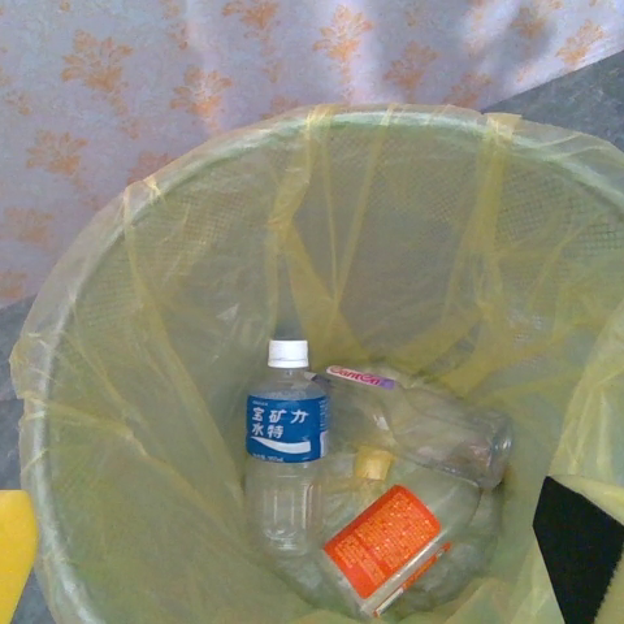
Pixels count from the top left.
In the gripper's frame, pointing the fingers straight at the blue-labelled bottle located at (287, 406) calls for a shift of 0.1 inches right and 5.9 inches down.
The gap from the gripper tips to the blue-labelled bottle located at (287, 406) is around 11.0 inches.
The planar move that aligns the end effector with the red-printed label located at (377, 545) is 2.6 inches right and 8.9 inches down.
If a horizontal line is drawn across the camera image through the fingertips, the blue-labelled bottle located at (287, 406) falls above it.
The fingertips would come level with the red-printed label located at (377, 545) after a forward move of 7.1 inches.
